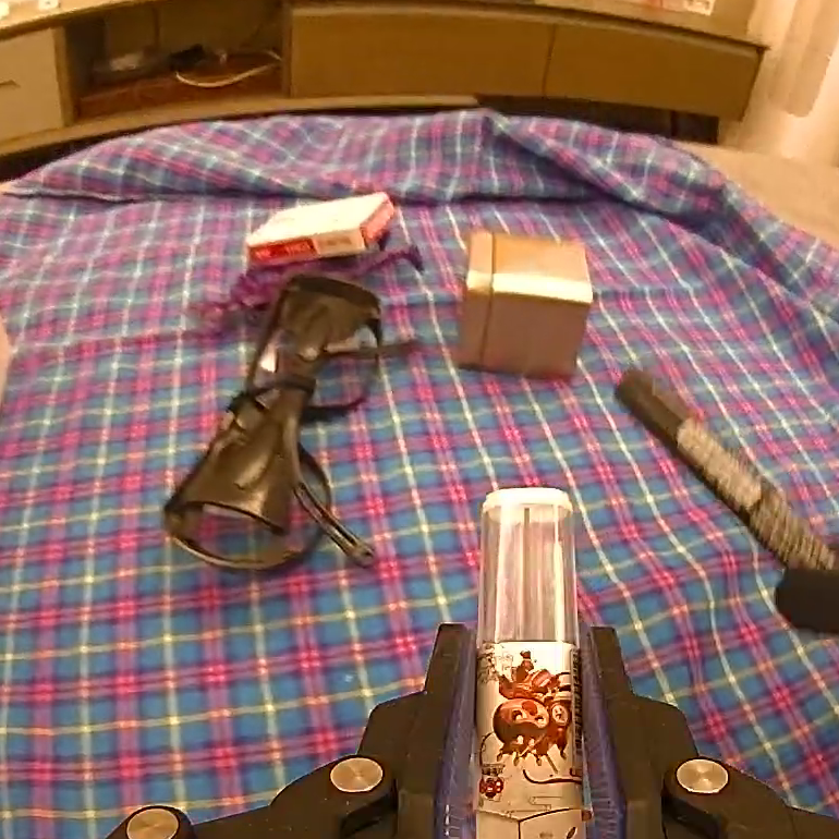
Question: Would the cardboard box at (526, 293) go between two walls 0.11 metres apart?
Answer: Yes

